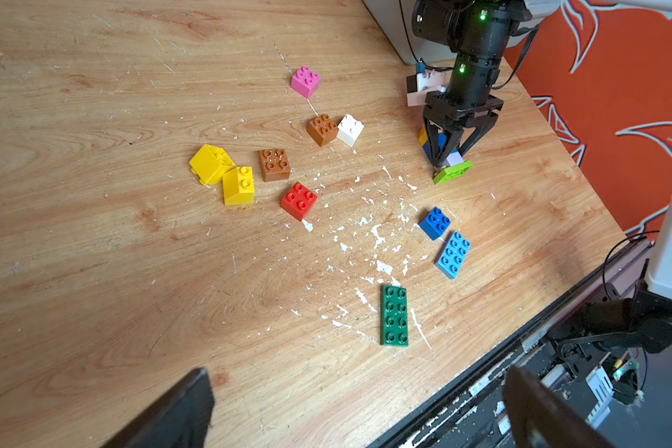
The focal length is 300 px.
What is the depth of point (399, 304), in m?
0.360
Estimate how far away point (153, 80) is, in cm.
37.4
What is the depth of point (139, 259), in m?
0.294
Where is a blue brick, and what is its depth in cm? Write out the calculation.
Position in the image: (452, 257)
Edges: (444, 274), (463, 236)
Apparent size = √((463 - 444)² + (274 - 236)²) = 42 px
Real size ≈ 6.2 cm
Depth = focal length · real size / apparent size = 300 · 6.2 / 42 = 44.3 cm
